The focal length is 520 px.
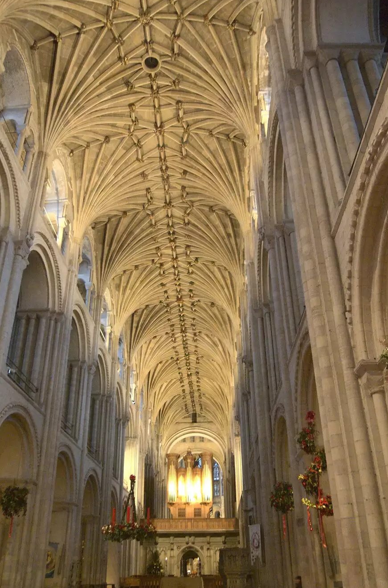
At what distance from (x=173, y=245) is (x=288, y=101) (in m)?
17.1

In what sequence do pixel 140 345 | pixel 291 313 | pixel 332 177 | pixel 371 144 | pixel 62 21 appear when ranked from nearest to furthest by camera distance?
pixel 371 144
pixel 332 177
pixel 291 313
pixel 62 21
pixel 140 345

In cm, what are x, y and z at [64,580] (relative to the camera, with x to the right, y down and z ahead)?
(-418, 926, 1645)

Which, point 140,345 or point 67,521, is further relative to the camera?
point 140,345

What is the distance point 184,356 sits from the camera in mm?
41034

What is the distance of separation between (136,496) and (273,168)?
83.6 feet

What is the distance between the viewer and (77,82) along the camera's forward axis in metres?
17.8

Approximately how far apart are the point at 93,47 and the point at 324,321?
537 inches

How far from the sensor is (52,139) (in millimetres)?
17492

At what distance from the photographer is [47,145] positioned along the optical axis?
56.6ft

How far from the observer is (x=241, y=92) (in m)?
17.5

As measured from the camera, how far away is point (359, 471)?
6.54 metres

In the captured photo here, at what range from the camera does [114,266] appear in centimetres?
2530

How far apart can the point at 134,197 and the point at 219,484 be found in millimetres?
36346

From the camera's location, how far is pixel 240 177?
21021 millimetres

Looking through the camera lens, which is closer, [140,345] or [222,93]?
[222,93]

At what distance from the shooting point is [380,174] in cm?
637

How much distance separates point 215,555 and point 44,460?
23.1m

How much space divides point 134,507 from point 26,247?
63.9 ft

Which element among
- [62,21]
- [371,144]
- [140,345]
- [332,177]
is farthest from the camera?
[140,345]

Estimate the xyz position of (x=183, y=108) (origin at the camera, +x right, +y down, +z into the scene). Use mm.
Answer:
(-396, -6772, 19436)

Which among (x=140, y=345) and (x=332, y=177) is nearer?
(x=332, y=177)

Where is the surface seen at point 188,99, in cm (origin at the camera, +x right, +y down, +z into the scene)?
(-21, -689, 1890)
